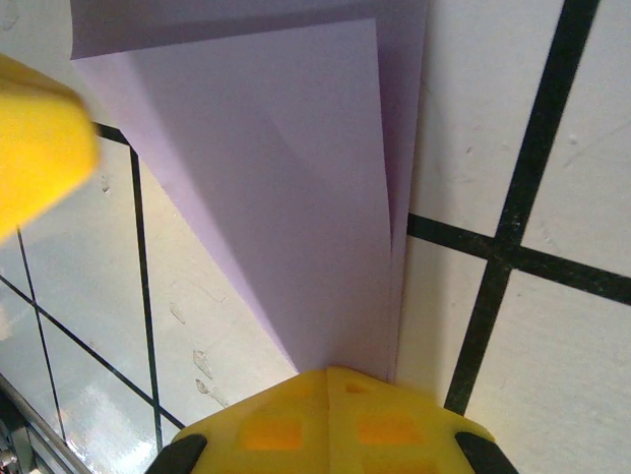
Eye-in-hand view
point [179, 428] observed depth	14.6 cm
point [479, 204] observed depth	6.3 cm
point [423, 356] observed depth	7.7 cm
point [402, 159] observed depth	6.8 cm
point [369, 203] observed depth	7.3 cm
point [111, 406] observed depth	18.0 cm
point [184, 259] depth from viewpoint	11.4 cm
